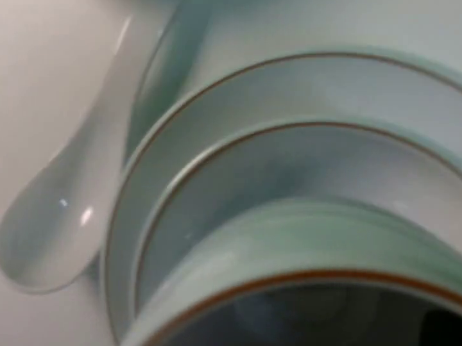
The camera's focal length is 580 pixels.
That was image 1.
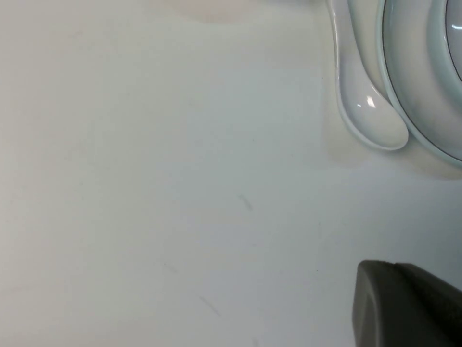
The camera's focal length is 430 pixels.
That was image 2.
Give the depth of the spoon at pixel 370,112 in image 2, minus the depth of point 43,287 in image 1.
6.0 cm
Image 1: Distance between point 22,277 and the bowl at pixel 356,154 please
15.3 cm
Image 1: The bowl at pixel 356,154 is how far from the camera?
23.1 cm
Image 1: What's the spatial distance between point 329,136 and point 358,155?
1.4 cm
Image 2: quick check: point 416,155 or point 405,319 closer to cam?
point 405,319
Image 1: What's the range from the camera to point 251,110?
23.6 cm
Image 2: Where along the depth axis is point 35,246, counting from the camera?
25.0 cm
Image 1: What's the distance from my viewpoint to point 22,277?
25.7 cm
